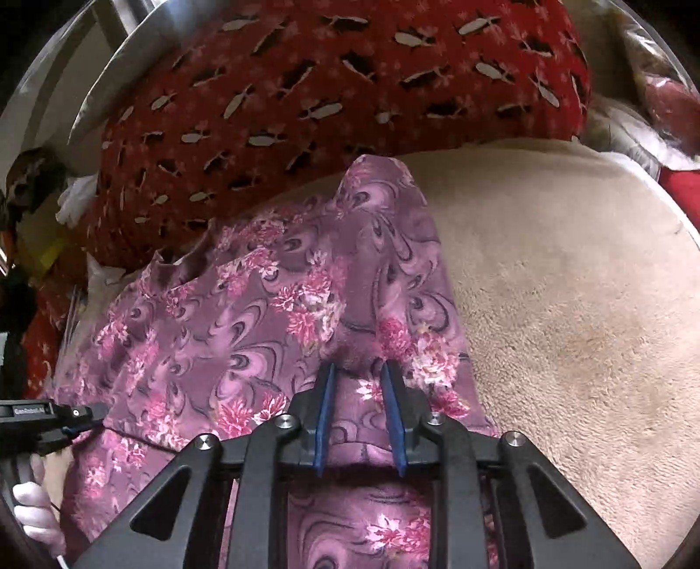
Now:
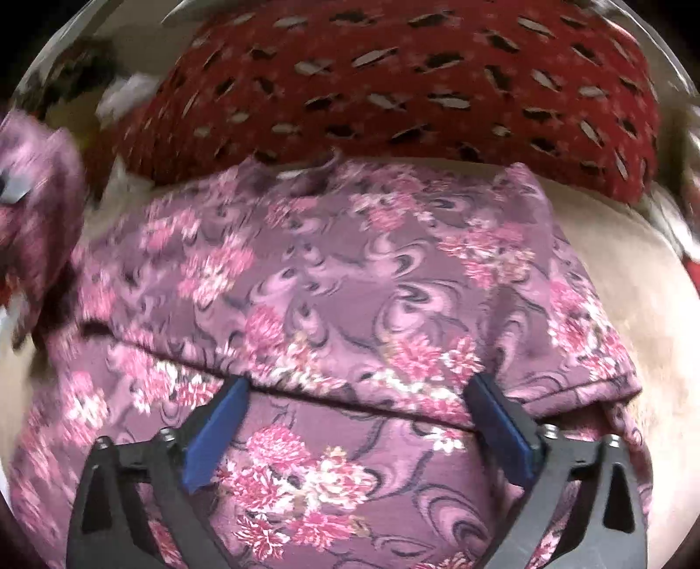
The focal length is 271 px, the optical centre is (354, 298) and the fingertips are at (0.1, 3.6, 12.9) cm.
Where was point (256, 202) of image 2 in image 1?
[161, 295]
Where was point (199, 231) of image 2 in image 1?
[129, 333]
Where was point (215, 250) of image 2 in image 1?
[142, 346]
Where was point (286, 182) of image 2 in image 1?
[177, 270]
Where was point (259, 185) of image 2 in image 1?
[162, 278]
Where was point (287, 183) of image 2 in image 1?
[177, 271]
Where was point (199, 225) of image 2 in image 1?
[127, 329]
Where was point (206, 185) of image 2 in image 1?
[135, 284]
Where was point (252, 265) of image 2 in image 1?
[156, 356]
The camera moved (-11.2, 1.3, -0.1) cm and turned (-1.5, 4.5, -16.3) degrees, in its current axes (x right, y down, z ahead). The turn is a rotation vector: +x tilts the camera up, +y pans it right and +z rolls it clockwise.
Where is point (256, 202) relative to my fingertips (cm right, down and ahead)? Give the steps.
In image 1: (161, 295)
Lens distortion: too large to triangulate
Estimated depth ≈ 19.4 cm
Right of the camera ≈ -7.7 cm
Down from the camera ≈ -7.5 cm
From the fingertips = (right, down, depth) − fingertips = (-7.7, -7.5, 19.4) − (0.1, 3.6, 12.9) = (-7.8, -11.1, 6.5) cm
Would closing now pinch that exact spot? no
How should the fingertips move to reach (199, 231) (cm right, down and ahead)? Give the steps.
In image 1: (129, 333)
Lens distortion: too large to triangulate
Estimated depth ≈ 17.3 cm
Right of the camera ≈ -11.5 cm
Down from the camera ≈ -5.0 cm
From the fingertips = (right, down, depth) − fingertips = (-11.5, -5.0, 17.3) − (0.1, 3.6, 12.9) = (-11.6, -8.6, 4.4) cm
Would closing now pinch that exact spot? no
